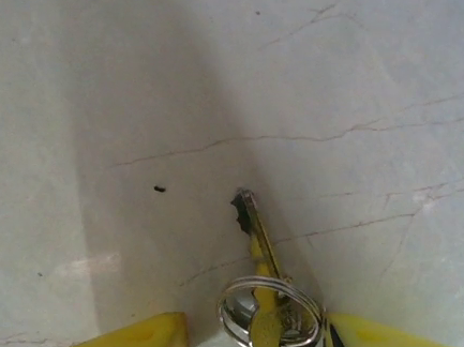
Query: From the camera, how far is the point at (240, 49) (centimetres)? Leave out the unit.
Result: 7.4
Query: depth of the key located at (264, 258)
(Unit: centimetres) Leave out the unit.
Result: 8.6
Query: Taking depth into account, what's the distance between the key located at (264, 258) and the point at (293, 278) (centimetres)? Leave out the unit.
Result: 0.9
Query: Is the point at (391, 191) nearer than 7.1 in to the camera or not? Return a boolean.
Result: True
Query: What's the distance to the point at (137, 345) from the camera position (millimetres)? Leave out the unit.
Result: 76
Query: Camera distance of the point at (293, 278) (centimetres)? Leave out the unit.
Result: 8.9
